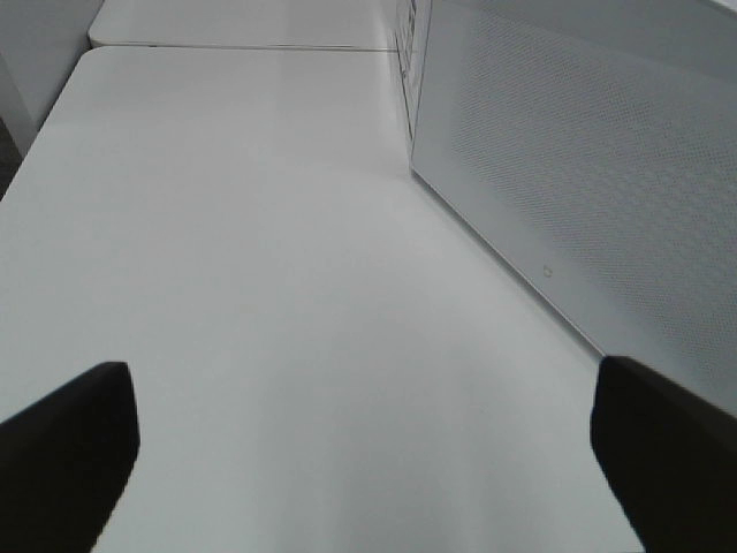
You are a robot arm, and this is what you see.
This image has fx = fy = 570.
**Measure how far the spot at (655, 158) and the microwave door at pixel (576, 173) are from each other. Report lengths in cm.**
Just about 5.7 cm.

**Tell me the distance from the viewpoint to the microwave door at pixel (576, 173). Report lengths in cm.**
I'd estimate 36.2 cm.

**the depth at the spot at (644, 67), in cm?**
Looks like 29.6 cm.

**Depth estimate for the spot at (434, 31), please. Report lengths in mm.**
I'd estimate 434 mm.

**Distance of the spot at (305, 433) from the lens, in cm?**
Around 35.5 cm.

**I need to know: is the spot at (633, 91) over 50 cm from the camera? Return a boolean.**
False

